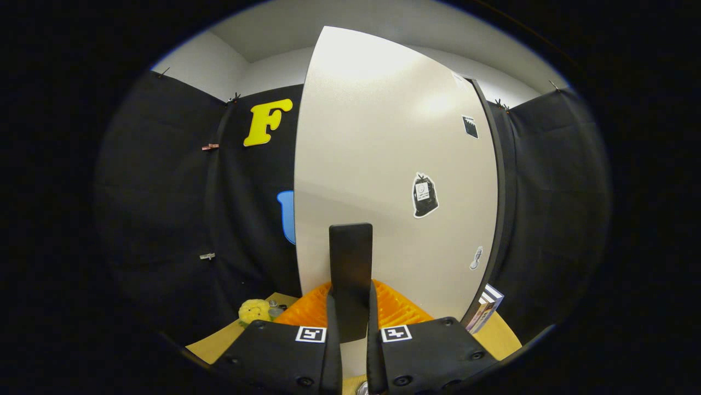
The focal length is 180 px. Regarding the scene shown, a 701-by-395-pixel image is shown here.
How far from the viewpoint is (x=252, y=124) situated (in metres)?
0.766

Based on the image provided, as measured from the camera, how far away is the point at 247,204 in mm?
758

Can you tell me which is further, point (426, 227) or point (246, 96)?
point (246, 96)

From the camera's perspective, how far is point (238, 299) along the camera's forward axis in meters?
0.706

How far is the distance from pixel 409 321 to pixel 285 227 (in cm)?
76.1

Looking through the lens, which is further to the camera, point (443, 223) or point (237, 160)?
point (237, 160)

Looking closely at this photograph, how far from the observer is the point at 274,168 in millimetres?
773

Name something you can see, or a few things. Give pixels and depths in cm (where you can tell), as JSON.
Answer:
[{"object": "striped box", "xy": [491, 306]}, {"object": "flat black handle", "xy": [350, 246], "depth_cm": 12.1}, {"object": "small yellow plush toy", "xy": [254, 311], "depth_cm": 45.7}, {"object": "white shoe cabinet door", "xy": [383, 136]}]

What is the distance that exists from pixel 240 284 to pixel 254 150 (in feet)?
2.707

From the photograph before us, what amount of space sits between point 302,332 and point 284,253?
78.0 centimetres

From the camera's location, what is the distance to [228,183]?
749 millimetres

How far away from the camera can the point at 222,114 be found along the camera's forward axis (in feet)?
2.431

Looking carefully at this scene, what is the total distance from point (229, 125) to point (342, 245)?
1.121 m

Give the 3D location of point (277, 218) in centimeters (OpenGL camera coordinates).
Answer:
(-35.1, -7.3, -76.8)

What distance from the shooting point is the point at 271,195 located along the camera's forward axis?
773 millimetres

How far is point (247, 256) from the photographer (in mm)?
759

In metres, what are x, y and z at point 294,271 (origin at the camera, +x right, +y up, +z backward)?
(-0.280, -0.360, -0.756)
